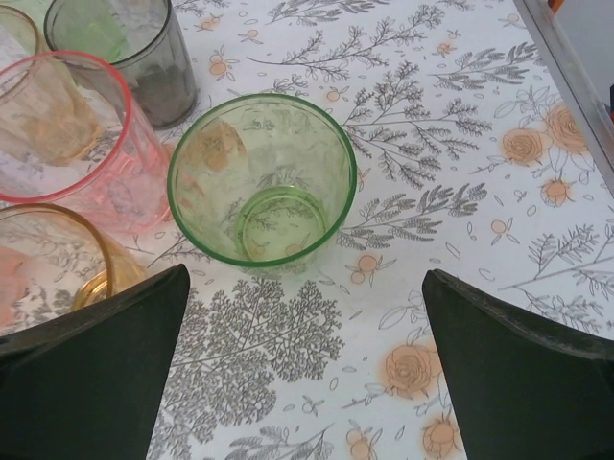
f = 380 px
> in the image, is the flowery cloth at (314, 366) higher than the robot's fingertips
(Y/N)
N
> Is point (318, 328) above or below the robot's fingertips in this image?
below
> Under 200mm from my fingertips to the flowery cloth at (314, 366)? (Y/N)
Y
